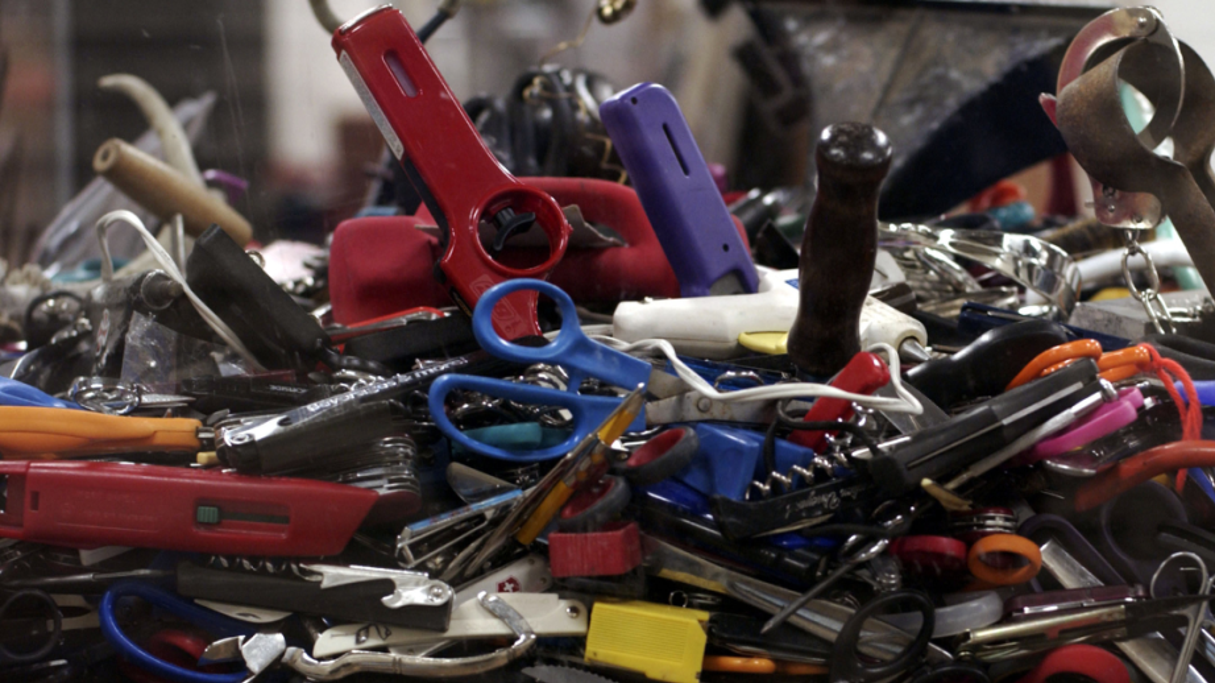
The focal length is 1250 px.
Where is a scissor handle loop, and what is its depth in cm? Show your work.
Location: (560, 344)
Endpoints: (479, 303), (643, 381)
Span in the image = √((643 − 479)² + (381 − 303)²) = 182 px
Real span ≈ 7.4 cm
Depth = focal length × real span ÷ span in the image = 1250 × 7.4 ÷ 182 = 50.8 cm
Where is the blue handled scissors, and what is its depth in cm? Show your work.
Location: (556, 354)
Endpoints: (432, 385), (651, 367)
Span in the image = √((651 − 432)² + (385 − 367)²) = 220 px
Real span ≈ 8.8 cm
Depth = focal length × real span ÷ span in the image = 1250 × 8.8 ÷ 220 = 50.0 cm
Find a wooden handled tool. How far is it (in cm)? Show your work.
Location: (838, 247)
Endpoints: (817, 376), (859, 124)
Span in the image = √((859 − 817)² + (376 − 124)²) = 255 px
Real span ≈ 10.1 cm
Depth = focal length × real span ÷ span in the image = 1250 × 10.1 ÷ 255 = 49.5 cm
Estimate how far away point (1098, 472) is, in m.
0.489
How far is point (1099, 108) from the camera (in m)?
0.556
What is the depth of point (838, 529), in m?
0.464
